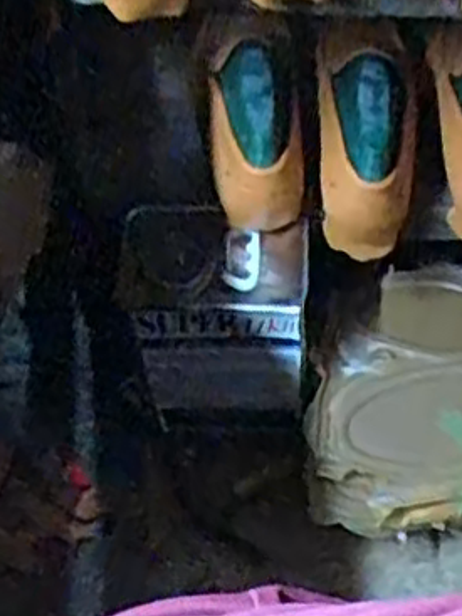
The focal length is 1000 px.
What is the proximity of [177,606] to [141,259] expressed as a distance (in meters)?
0.40

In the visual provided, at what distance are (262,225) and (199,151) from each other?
117 mm

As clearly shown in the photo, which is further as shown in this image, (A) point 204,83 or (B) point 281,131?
(A) point 204,83

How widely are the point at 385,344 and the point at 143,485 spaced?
0.27 metres

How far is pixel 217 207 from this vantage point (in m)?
0.87

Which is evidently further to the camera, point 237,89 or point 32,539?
point 32,539

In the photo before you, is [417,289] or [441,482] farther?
[417,289]

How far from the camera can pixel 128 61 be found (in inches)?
34.42

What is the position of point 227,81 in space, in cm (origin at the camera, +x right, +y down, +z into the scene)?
(-0.2, -19.4, 86.9)

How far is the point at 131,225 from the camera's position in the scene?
0.83 m

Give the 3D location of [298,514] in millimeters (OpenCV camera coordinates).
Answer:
(63, 195, 929)

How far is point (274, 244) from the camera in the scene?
2.822 ft

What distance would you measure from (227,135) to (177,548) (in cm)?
39.1

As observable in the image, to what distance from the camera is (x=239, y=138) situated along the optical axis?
82.8 cm

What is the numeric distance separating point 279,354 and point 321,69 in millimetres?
258

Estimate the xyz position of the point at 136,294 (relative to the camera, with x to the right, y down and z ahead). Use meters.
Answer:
(-0.076, -0.011, 0.835)

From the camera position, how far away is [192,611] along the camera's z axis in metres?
0.47

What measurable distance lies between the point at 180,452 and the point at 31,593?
7.38 inches

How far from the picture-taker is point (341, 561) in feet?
3.01

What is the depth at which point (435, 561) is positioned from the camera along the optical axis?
2.988ft

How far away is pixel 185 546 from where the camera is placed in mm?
949
